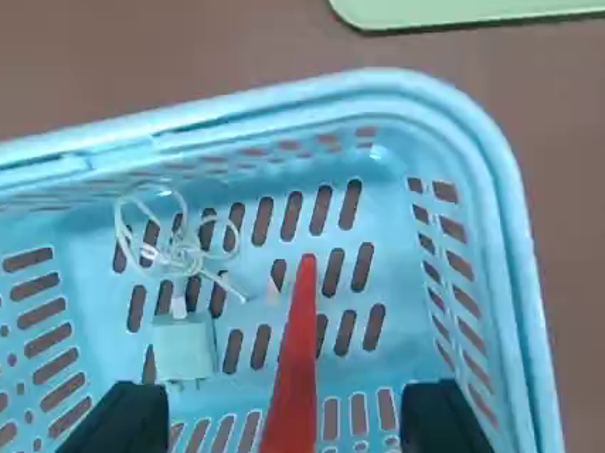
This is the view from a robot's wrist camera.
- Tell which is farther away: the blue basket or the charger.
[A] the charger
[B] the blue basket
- [A]
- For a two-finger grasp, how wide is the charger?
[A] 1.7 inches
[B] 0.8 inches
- [A]
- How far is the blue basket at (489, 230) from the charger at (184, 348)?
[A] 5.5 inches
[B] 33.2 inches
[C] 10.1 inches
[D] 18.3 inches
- [C]
